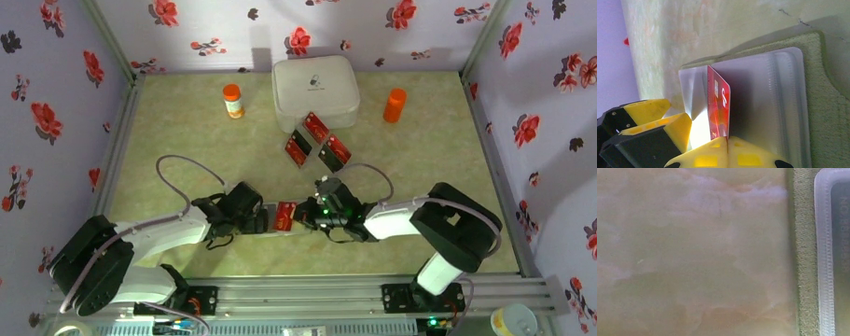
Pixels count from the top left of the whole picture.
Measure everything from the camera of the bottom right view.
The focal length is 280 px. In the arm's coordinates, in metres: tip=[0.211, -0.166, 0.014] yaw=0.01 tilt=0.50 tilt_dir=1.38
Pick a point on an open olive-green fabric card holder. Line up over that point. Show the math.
Open olive-green fabric card holder: at (803, 277)
Where the gripper would land: (727, 305)
Gap right in the image ≈ 0.027 m
Gap up in the image ≈ 0.010 m
Image right, in the arm's axes = (cos(yaw), sin(yaw)) = (cos(0.01), sin(0.01)) = (1.000, 0.010)
Image up, in the arm's axes = (-sin(yaw), cos(yaw)) = (-0.010, 1.000)
Move = gap right × image right + gap up × image up = 0.027 × (1.000, 0.010) + 0.010 × (-0.010, 1.000) = (0.027, 0.010) m
New position = tip + move = (0.211, -0.166) + (0.027, 0.010) = (0.238, -0.156) m
Length of the move = √(0.027² + 0.010²) = 0.029 m
Lined up to begin with (within 0.02 m)? 0.029 ≥ 0.02, so no
